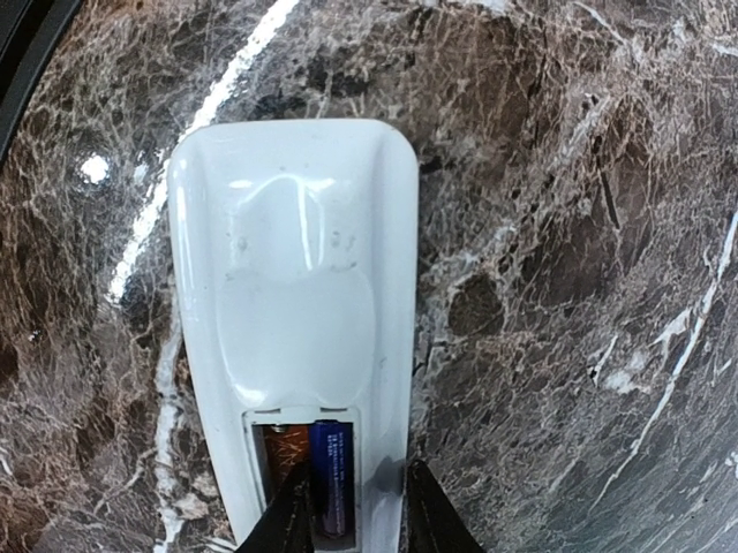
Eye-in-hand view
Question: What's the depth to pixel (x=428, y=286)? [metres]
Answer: 0.093 metres

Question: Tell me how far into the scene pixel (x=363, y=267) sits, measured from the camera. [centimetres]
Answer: 7.1 centimetres

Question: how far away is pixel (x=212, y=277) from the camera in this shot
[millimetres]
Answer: 69 millimetres

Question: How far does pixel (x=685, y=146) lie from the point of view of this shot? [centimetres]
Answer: 8.9 centimetres

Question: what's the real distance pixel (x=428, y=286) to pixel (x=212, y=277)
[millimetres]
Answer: 50 millimetres

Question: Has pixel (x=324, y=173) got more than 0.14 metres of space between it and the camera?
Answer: No

